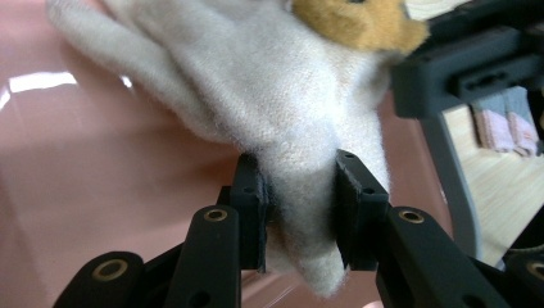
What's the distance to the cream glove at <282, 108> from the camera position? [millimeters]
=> The camera is 85 millimeters from the cream glove at <282, 108>.
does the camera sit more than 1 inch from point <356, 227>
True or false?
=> True
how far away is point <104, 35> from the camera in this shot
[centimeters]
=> 9.7 centimeters or so.
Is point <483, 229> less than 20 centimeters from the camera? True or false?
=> False
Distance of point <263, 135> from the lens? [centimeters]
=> 8.6 centimeters or so.
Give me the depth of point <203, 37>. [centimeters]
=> 9.4 centimeters.
